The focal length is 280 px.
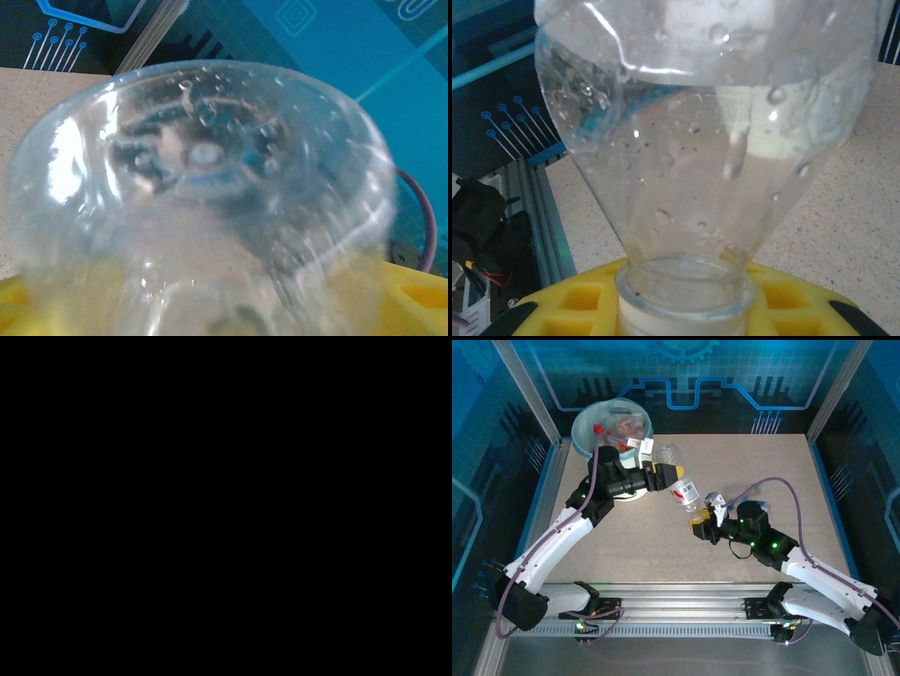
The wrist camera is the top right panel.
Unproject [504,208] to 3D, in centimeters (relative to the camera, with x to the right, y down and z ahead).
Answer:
(-24.5, 5.4, 38.7)

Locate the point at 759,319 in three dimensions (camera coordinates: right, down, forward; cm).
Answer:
(1.7, 3.1, 5.7)

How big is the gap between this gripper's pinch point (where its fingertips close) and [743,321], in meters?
0.038

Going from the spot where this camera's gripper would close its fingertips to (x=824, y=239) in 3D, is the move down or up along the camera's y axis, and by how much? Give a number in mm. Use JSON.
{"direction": "down", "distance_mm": 50}

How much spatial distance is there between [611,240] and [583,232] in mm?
59

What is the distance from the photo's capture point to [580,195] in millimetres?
514

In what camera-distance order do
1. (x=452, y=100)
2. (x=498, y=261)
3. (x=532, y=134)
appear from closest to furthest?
(x=498, y=261) < (x=452, y=100) < (x=532, y=134)

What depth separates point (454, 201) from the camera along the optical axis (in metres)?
0.330

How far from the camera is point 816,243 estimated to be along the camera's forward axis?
33.3 cm

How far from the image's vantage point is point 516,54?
0.570 metres

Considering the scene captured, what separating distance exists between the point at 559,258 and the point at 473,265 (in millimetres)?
112

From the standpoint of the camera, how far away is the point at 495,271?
1.295 ft

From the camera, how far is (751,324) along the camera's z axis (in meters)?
0.056

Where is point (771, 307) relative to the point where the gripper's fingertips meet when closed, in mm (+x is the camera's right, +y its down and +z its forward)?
(21, -3, -29)

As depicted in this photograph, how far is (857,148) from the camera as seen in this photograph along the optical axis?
419 mm

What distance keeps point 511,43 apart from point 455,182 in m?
0.357

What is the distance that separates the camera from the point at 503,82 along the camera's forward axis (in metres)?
0.584

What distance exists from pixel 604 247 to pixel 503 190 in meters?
0.336

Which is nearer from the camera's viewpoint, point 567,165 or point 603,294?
point 603,294

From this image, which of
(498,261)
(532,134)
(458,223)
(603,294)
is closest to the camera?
(603,294)

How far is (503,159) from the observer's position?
664 millimetres

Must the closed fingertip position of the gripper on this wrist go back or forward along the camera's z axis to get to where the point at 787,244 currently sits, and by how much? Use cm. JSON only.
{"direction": "forward", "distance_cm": 24.9}

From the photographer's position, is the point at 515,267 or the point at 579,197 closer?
the point at 515,267

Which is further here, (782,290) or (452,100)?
(452,100)

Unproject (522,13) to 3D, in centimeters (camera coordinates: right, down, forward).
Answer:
(-30.9, -31.4, 54.2)

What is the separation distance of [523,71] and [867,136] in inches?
26.59

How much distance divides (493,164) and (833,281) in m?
0.726
